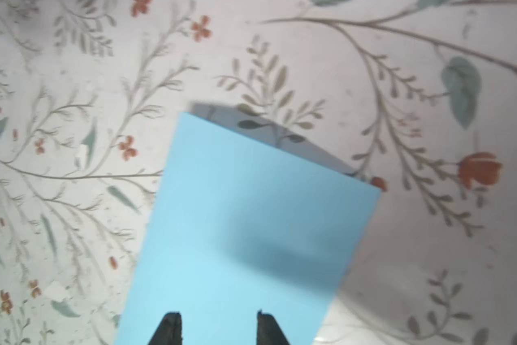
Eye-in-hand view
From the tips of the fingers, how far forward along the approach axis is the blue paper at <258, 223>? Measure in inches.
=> 1.7 in
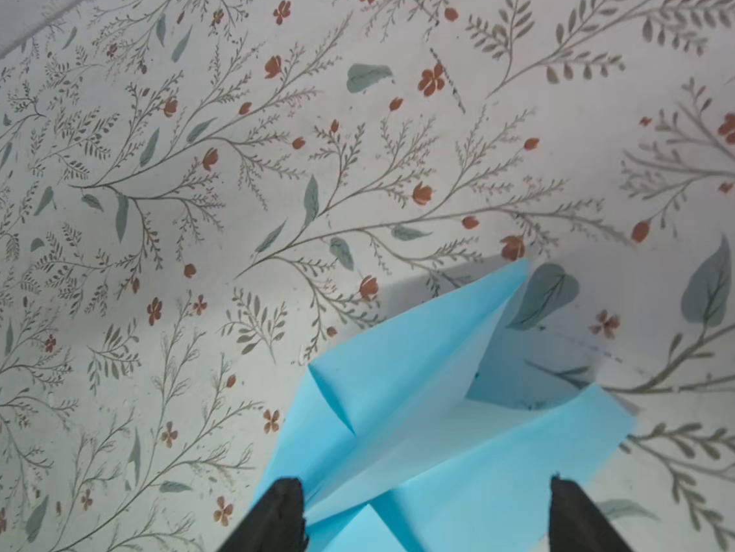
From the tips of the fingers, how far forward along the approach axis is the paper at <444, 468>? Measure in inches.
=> 2.5 in
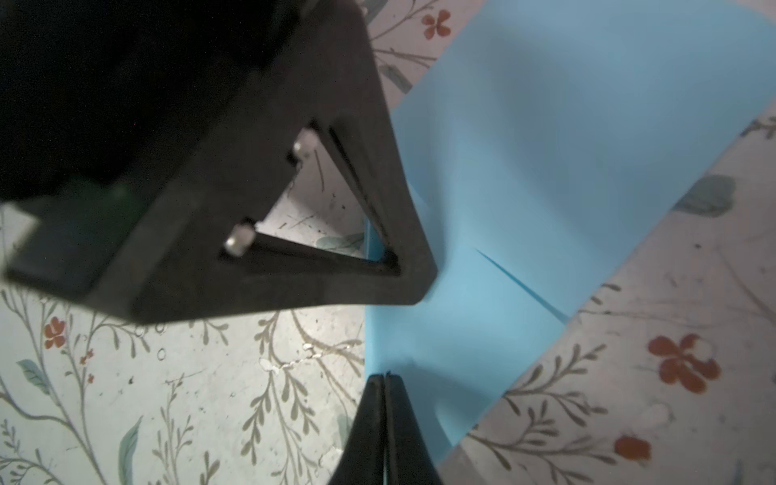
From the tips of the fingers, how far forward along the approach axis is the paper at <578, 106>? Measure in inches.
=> 1.9 in
